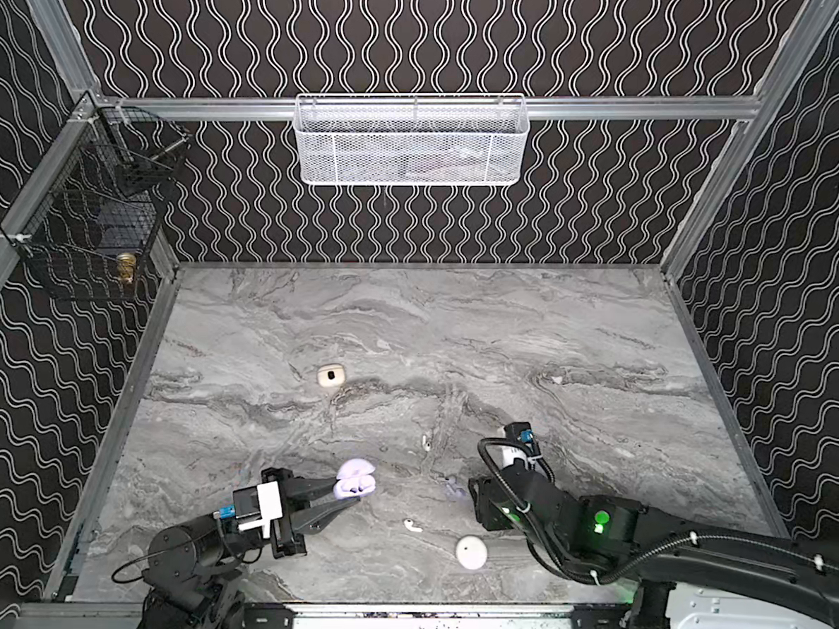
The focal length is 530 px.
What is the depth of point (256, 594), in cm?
79.8
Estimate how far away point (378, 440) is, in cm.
95.9
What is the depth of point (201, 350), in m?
1.079
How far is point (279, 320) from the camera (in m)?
1.132
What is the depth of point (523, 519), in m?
0.610
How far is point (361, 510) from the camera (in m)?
0.878
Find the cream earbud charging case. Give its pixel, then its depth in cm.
(329, 376), 101.7 cm
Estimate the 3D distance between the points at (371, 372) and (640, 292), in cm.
63.7
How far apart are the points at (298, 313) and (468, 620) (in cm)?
66.7
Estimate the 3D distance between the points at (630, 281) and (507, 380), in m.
0.419
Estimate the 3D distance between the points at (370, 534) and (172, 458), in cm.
37.8
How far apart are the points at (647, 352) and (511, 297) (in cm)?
29.9
